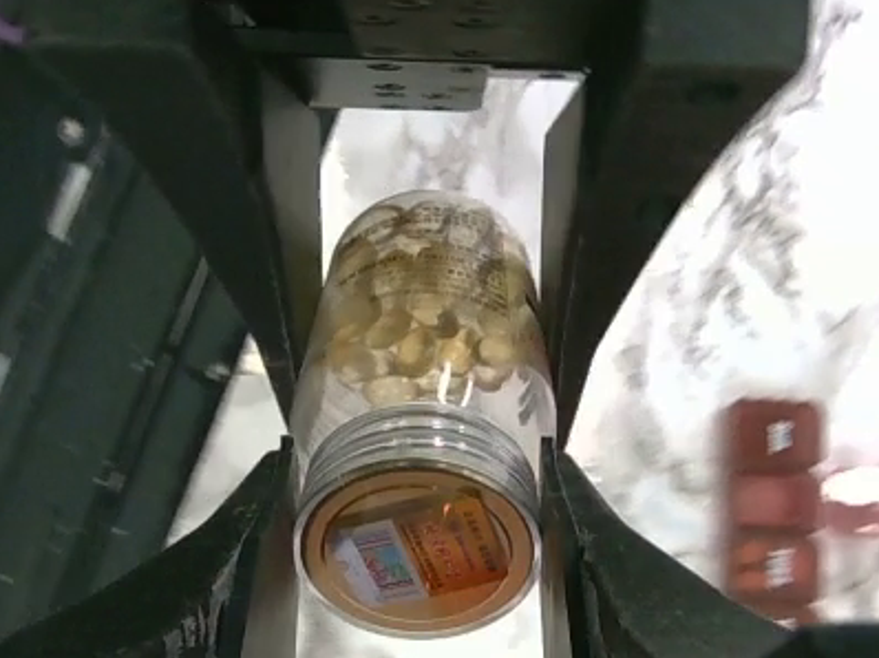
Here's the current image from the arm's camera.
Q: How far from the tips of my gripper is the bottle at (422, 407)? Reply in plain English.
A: The separation between the fingertips and the bottle at (422, 407) measures 0.6 in.
